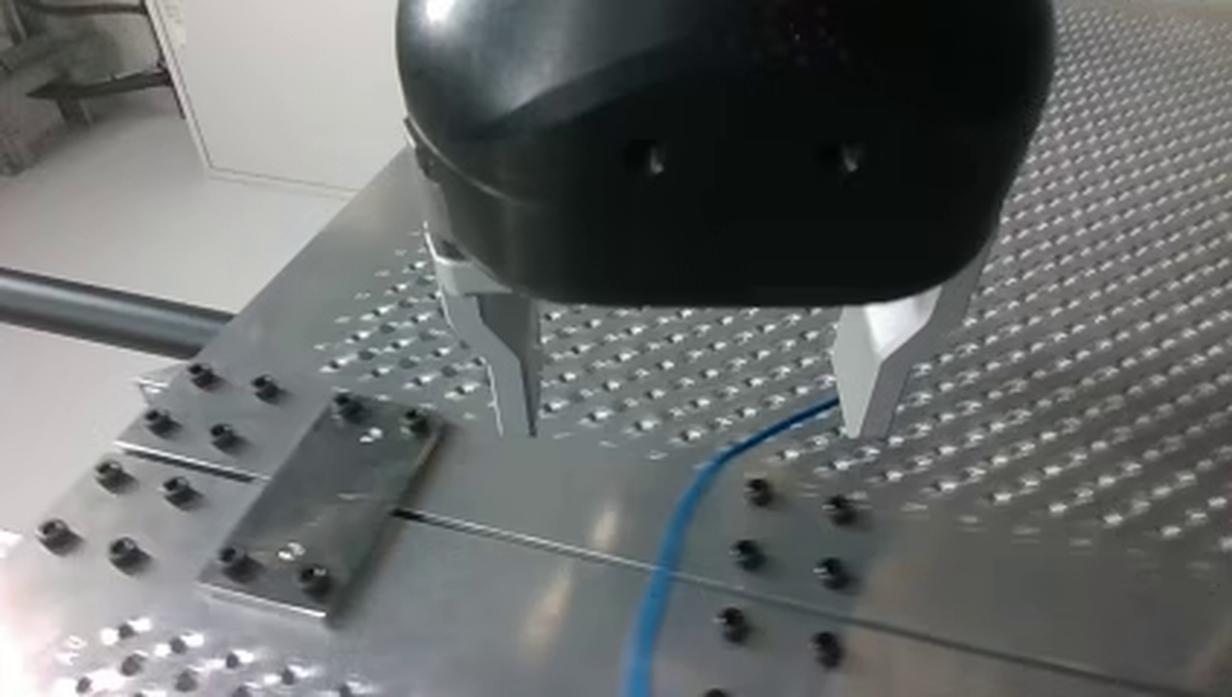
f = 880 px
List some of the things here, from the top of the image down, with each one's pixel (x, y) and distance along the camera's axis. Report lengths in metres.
1. black metal tube: [30, 300], 0.477 m
2. black bolt: [201, 376], 0.379 m
3. black bolt: [262, 387], 0.374 m
4. black bolt: [347, 405], 0.360 m
5. black bolt: [158, 422], 0.358 m
6. black bolt: [222, 437], 0.352 m
7. black bolt: [108, 474], 0.338 m
8. black bolt: [175, 489], 0.337 m
9. black bolt: [759, 492], 0.335 m
10. black bolt: [841, 509], 0.329 m
11. black bolt: [56, 535], 0.316 m
12. rectangular metal plate: [309, 535], 0.316 m
13. black bolt: [123, 553], 0.310 m
14. black bolt: [748, 556], 0.314 m
15. black bolt: [233, 561], 0.301 m
16. black bolt: [832, 573], 0.309 m
17. black bolt: [315, 582], 0.295 m
18. black bolt: [730, 622], 0.294 m
19. black bolt: [826, 646], 0.286 m

